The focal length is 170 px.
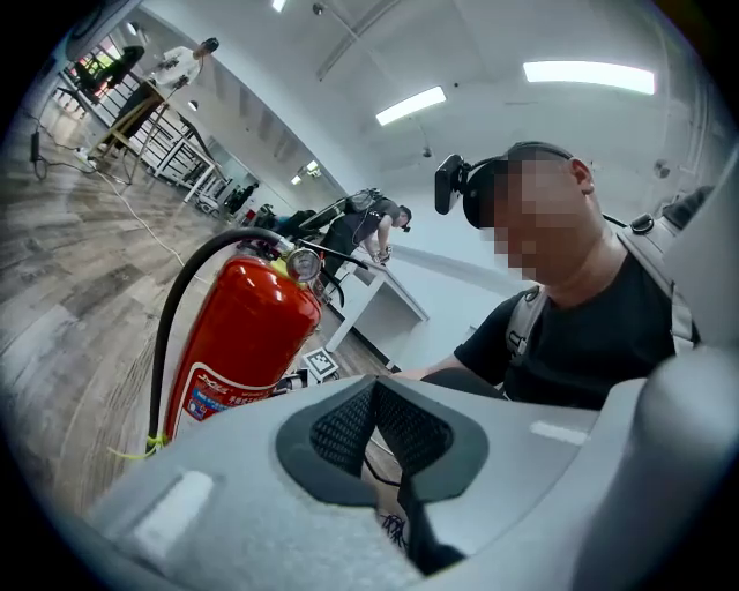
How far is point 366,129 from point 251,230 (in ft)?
13.466

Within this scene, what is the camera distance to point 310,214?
2.099m

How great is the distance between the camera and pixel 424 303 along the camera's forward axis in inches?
79.14

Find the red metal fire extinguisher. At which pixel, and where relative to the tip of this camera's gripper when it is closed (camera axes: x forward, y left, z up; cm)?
(237, 336), offset (2.6, 13.3, 1.2)

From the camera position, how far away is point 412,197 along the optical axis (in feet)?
10.041

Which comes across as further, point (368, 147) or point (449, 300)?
point (368, 147)

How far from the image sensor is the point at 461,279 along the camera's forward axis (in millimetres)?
1883

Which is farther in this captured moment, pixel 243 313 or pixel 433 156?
pixel 433 156

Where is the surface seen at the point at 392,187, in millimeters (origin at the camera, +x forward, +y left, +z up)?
(3741, -460, 2439)

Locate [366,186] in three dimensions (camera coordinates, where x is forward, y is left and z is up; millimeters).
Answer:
(3560, 128, 2345)

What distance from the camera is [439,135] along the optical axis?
2.084 metres

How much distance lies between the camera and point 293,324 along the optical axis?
0.164 meters

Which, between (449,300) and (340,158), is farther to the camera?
(340,158)

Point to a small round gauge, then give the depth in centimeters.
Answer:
[303,264], 17.6 centimeters

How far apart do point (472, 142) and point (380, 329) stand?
2.981 meters

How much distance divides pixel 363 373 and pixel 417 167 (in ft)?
11.420

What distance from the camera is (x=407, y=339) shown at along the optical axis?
6.255 ft

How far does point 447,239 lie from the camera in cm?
214.3

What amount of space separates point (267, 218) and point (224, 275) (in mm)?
2703
